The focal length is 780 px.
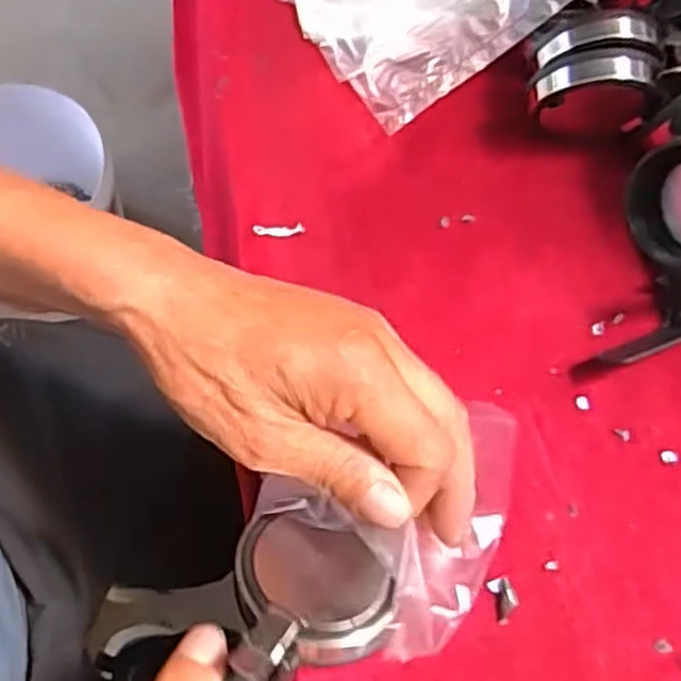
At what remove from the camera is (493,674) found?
0.418 meters

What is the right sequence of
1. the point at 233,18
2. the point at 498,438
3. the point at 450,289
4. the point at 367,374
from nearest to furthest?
the point at 367,374, the point at 498,438, the point at 450,289, the point at 233,18

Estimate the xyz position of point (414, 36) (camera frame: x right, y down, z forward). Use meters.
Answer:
(0.044, -0.196, 0.510)

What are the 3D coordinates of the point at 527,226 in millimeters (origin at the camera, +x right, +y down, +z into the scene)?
(108, -71, 501)

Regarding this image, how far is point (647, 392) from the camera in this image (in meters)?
0.476

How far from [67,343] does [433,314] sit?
0.811ft

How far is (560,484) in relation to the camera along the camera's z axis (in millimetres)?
454

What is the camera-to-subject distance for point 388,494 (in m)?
0.305

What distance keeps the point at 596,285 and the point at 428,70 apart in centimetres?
16.7

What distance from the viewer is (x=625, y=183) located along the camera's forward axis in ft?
1.670

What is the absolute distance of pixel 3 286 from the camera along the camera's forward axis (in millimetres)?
332

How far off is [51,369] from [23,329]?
0.047 meters

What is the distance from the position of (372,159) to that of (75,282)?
0.823ft

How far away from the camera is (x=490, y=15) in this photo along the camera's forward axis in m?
0.502

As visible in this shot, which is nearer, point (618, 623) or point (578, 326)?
point (618, 623)

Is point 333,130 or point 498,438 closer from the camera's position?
point 498,438

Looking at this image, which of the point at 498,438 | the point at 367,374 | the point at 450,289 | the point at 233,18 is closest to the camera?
the point at 367,374

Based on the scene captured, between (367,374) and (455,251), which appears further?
(455,251)

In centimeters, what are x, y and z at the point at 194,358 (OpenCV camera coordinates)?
(-5.7, 0.6, 29.3)

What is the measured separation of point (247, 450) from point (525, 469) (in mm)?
207

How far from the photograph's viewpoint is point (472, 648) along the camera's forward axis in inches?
16.54

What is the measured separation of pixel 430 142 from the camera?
1.676 ft

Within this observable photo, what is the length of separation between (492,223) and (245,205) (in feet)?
0.492
